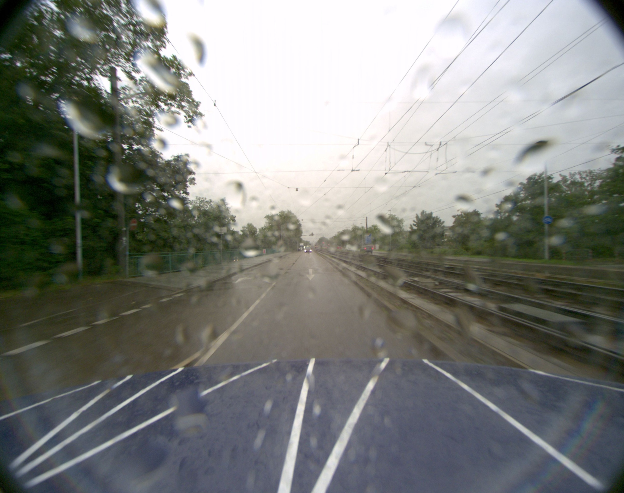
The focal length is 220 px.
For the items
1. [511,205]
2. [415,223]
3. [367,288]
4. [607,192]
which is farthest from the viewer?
[415,223]

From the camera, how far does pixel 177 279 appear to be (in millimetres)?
11897

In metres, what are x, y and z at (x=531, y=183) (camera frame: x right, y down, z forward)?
(24.90, -7.43, 24.94)

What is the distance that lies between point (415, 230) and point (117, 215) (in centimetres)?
3447

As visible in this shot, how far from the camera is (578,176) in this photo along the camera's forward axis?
1413 inches

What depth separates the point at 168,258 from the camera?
49.1 feet

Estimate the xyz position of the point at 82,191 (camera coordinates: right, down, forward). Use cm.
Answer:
(-1189, -295, 1131)

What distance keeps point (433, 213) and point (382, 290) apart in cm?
3106

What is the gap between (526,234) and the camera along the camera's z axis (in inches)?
904

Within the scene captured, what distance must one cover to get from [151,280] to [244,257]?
662 inches

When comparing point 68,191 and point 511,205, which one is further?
point 511,205

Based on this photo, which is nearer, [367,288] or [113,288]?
[367,288]

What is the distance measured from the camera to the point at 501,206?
26266mm

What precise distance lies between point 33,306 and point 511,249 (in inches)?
1519

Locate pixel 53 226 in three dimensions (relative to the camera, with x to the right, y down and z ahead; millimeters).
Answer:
(-12149, -1027, 10240)

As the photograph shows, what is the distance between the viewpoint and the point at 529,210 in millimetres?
23654

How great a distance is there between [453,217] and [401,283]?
57391 mm

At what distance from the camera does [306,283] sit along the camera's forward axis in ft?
32.5

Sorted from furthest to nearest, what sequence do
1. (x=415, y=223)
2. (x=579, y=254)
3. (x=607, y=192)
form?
(x=415, y=223), (x=579, y=254), (x=607, y=192)

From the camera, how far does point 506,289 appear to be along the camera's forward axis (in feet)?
23.8

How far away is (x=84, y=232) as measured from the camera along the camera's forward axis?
1115 centimetres

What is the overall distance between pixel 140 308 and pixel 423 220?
33.8 m

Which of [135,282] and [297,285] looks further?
[135,282]
